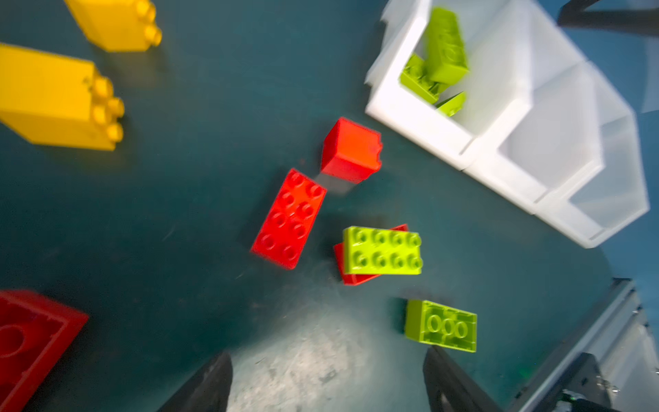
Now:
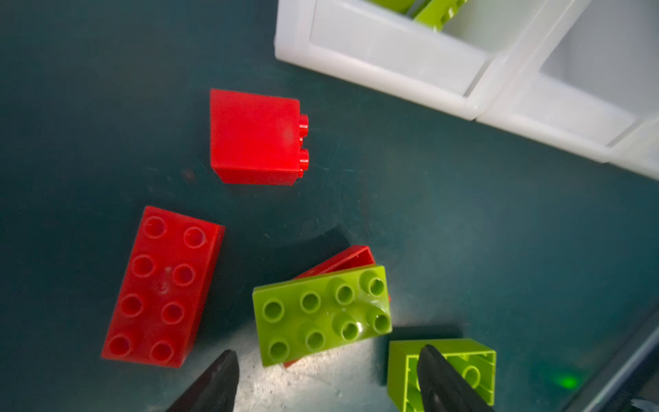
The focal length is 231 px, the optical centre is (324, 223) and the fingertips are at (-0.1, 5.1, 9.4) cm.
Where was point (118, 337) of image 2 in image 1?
[269, 236]
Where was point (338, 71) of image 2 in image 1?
[395, 127]
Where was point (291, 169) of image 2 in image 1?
[371, 166]
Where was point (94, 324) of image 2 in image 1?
[236, 235]
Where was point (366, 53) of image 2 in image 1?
[411, 120]
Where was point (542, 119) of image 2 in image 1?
[499, 177]
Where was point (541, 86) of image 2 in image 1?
[498, 159]
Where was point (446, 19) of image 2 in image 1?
[449, 114]
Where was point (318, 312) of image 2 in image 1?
[383, 248]
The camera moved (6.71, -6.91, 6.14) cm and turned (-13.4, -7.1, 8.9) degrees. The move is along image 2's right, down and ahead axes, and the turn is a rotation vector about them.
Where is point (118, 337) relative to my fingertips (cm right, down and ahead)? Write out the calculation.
In image 1: (269, 236)
Lens distortion: small
Corrected for the turn = (269, 236) rotated by (13.4, 7.1, -8.9) degrees = (297, 188)
Shift in x = 297 − 118 = 179 px
Pixels from centre = 297 − 324 = -27 px
Depth = (focal length × move right − pixels from centre × move ahead) / shift = (231 × 6.71 − (-27) × 6.14) / 179 = (1550.01 − (-165.78)) / 179 = 1715.79 / 179 = 9.6 cm
Right of the camera ≈ -8.6 cm
Down from the camera ≈ 4.4 cm
From the fingertips = (right, down, depth) − fingertips = (-8.6, 4.4, 9.6) − (-0.1, 5.1, 9.4) = (-8.5, -0.7, 0.2) cm
Would closing now pinch that exact spot? no
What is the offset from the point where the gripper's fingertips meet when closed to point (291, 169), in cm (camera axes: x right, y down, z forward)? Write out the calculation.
In image 1: (371, 166)
Lens distortion: small
Corrected for the turn = (371, 166) rotated by (13.4, 7.1, -8.9) degrees = (393, 91)
Shift in x = 393 − 291 = 102 px
Pixels from centre = 393 − 324 = 69 px
Depth = (focal length × move right − pixels from centre × move ahead) / shift = (231 × 6.71 − 69 × 6.14) / 102 = (1550.01 − 423.66) / 102 = 1126.35 / 102 = 11.0 cm
Right of the camera ≈ -1.6 cm
Down from the camera ≈ -2.4 cm
From the fingertips = (right, down, depth) − fingertips = (-1.6, -2.4, 11.0) − (-0.1, 5.1, 9.4) = (-1.5, -7.5, 1.6) cm
Would closing now pinch that exact spot? no
